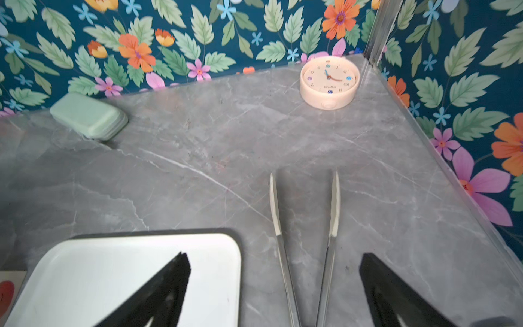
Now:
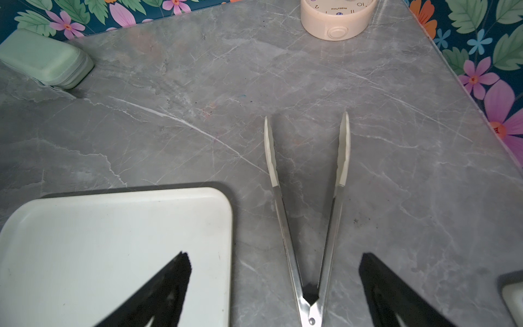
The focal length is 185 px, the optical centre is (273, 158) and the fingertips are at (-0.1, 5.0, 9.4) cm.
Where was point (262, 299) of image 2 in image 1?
out of view
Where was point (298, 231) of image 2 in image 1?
[298, 276]
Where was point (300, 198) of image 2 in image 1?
[299, 245]
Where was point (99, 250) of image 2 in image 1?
[120, 290]
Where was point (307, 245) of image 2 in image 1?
[305, 289]
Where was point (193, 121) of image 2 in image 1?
[209, 173]
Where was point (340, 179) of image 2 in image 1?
[332, 230]
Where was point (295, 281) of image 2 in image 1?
[295, 323]
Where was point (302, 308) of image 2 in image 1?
out of view
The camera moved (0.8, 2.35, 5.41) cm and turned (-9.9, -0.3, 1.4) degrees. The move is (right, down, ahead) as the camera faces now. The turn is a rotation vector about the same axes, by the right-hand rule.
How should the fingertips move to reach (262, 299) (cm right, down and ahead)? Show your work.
In image 1: out of view, so can't triangulate
Depth by eye ≈ 19.4 cm
Right of the camera ≈ -1.2 cm
Down from the camera ≈ 14.0 cm
From the fingertips = (right, down, depth) − fingertips = (-1.2, 14.0, 19.4) − (-0.1, 5.0, 9.4) = (-1.1, 9.0, 10.0) cm
Between the fingers? no
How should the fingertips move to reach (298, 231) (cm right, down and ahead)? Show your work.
In image 1: (298, 276)
Lens distortion: small
With the camera's turn undone = (298, 276) rotated by (9.9, 0.3, -1.4) degrees = (299, 235)
Shift in y = 235 − 231 = 4 px, too small to triangulate
Depth by eye ≈ 21.4 cm
Right of the camera ≈ 3.0 cm
Down from the camera ≈ 8.0 cm
From the fingertips = (right, down, depth) − fingertips = (3.0, 8.0, 21.4) − (-0.1, 5.0, 9.4) = (3.1, 3.0, 12.0) cm
Between the fingers? no
